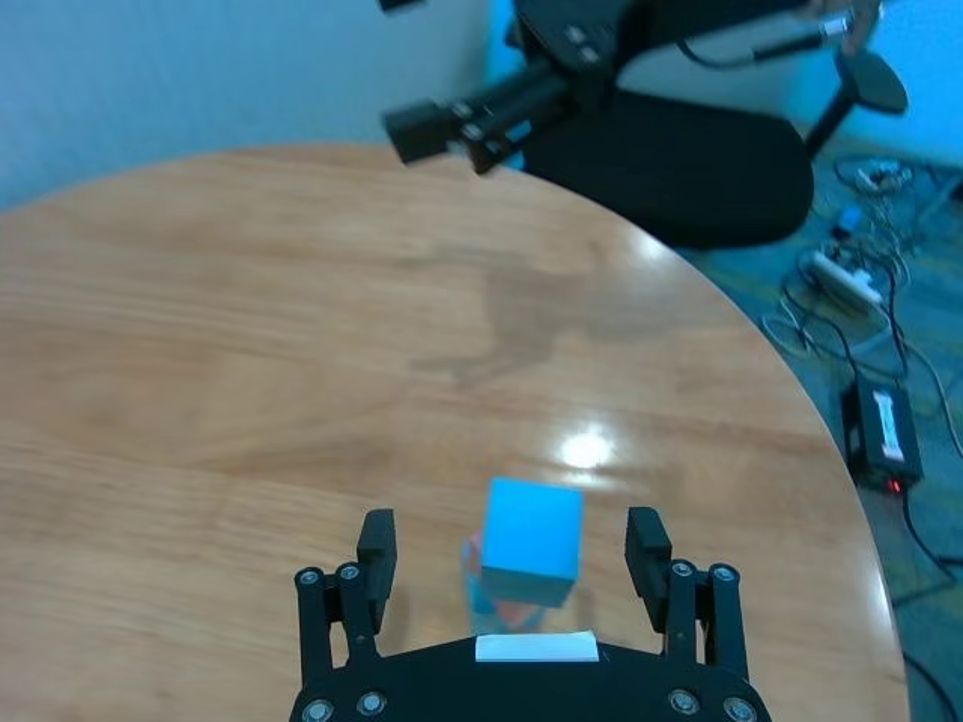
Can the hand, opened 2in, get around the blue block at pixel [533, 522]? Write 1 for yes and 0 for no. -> 1
